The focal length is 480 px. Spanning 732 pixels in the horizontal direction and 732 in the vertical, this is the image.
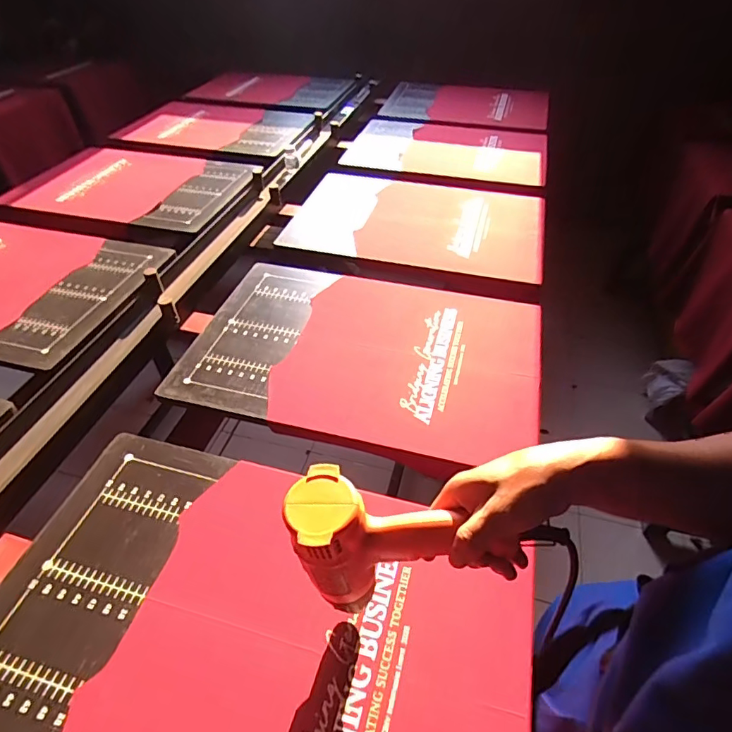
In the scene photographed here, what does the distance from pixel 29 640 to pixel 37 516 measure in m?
1.33

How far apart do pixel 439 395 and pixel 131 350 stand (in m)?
0.55

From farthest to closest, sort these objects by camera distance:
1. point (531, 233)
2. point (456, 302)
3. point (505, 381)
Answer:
point (531, 233) → point (456, 302) → point (505, 381)

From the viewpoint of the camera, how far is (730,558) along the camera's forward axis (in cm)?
32.1

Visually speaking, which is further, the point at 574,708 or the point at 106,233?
the point at 106,233

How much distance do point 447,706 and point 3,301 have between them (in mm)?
1143

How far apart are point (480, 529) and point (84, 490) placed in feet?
1.81

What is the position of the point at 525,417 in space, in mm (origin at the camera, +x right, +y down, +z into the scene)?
(253, 81, 762)

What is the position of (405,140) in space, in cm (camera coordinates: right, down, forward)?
(14.4, -81.2, 172.5)

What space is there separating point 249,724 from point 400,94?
217.5cm

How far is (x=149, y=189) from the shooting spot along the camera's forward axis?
150.9cm

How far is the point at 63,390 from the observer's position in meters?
0.82

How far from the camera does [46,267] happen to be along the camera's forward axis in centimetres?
111.7

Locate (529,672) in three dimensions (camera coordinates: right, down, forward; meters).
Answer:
(0.168, 0.316, 0.494)

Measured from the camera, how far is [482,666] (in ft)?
1.65

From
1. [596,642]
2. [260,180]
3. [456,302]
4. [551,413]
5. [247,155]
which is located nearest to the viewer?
[596,642]

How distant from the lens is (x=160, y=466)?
68.3cm

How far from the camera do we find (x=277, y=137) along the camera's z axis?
172.0cm

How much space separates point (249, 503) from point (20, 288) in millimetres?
842

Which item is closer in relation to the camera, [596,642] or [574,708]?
[574,708]

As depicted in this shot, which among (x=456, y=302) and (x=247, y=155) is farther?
(x=247, y=155)

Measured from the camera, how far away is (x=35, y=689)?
489mm

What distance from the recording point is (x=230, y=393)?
0.78m
